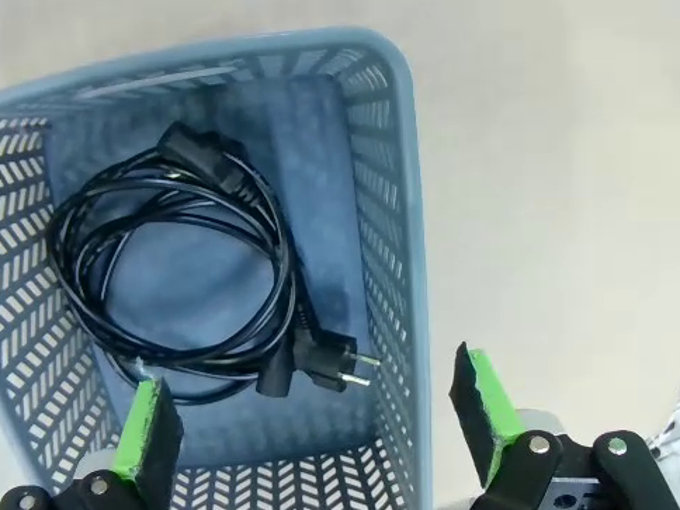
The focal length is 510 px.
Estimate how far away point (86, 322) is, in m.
0.310
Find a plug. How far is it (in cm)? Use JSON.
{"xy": [328, 356], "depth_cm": 31.0}
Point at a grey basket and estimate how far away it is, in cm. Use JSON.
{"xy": [333, 461], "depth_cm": 37.7}
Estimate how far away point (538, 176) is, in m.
0.339
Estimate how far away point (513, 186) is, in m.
0.339
